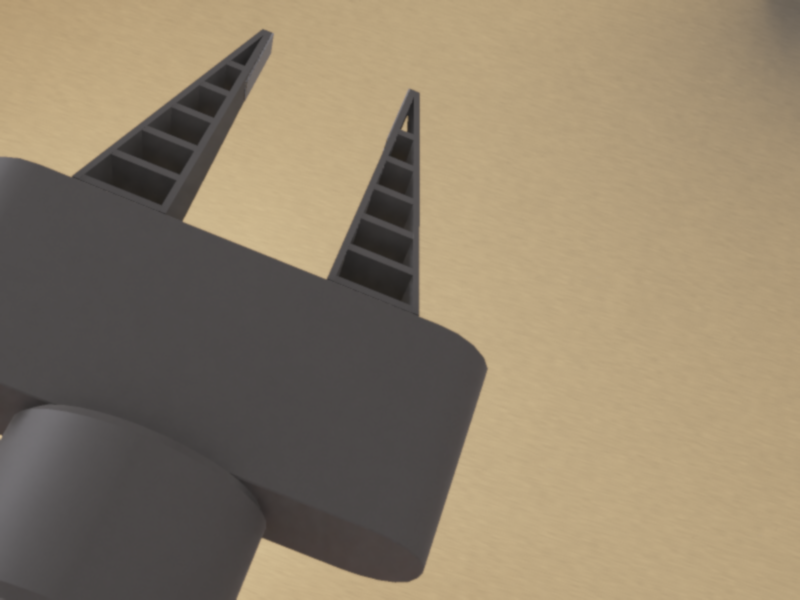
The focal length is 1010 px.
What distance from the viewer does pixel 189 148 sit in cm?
31.2

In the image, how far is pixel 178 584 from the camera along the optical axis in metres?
0.235

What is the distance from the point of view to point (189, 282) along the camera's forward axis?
27.7cm

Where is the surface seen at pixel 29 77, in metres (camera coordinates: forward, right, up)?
(1.552, -0.569, 0.342)

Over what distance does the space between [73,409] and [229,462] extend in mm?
40

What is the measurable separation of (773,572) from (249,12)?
1.143 metres

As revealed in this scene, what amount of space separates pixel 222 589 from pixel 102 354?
0.222 ft

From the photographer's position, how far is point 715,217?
5.071 ft

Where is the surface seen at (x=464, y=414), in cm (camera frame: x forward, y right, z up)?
(28.4, 1.8, -3.2)

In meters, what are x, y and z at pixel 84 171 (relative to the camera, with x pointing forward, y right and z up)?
(0.298, -0.093, 0.038)

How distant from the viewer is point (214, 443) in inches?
10.15

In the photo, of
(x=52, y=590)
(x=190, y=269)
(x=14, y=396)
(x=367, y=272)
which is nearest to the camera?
(x=52, y=590)

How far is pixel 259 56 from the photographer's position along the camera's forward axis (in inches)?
13.39

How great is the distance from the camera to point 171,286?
275mm

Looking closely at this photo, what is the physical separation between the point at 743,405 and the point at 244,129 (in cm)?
84.3

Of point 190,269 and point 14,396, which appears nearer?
point 14,396

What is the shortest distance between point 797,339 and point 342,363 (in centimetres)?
135.1

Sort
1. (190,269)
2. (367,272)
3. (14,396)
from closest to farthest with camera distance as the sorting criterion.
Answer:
(14,396)
(190,269)
(367,272)

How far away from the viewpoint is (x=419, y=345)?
0.927 ft

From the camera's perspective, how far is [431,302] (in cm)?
146.8

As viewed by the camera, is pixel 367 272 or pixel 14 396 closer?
pixel 14 396

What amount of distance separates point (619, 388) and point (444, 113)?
502 mm
